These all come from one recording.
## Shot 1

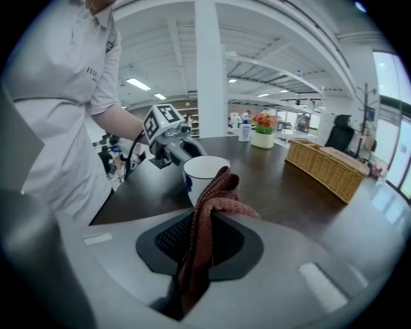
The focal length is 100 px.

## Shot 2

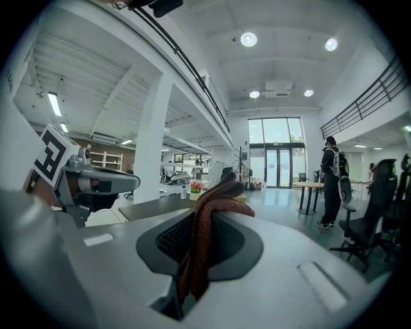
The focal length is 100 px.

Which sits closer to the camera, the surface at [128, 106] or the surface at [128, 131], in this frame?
The surface at [128, 106].
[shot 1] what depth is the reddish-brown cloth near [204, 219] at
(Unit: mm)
Around 90 mm.
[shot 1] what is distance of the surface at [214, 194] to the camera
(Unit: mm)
Around 100 mm.
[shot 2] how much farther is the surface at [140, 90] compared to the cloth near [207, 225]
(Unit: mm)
Around 1486 mm.
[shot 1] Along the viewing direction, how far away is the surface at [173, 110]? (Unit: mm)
Around 220 mm.
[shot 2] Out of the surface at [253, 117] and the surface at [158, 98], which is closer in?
The surface at [158, 98].
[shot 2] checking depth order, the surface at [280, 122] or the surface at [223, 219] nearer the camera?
The surface at [223, 219].
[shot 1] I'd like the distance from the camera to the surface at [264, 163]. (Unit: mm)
Around 337 mm.
